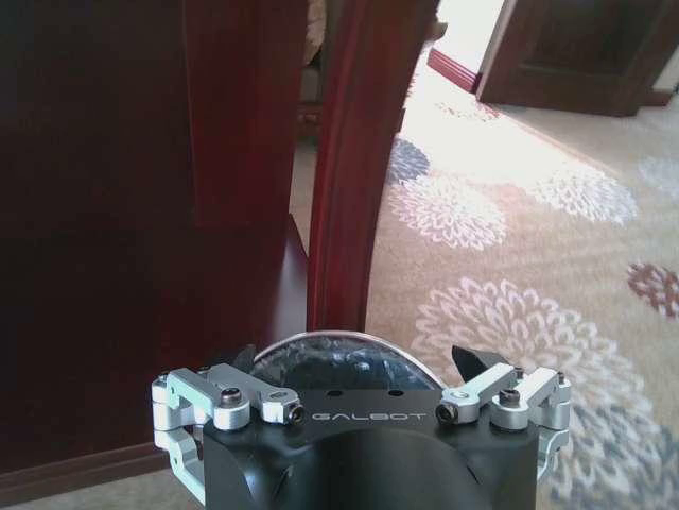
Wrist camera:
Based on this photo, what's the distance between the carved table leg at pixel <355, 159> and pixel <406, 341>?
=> 445 mm
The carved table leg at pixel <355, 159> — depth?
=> 392 mm
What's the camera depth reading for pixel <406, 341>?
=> 748 mm
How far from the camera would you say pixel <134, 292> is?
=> 647 mm
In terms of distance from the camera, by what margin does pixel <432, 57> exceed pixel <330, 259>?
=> 1703 mm
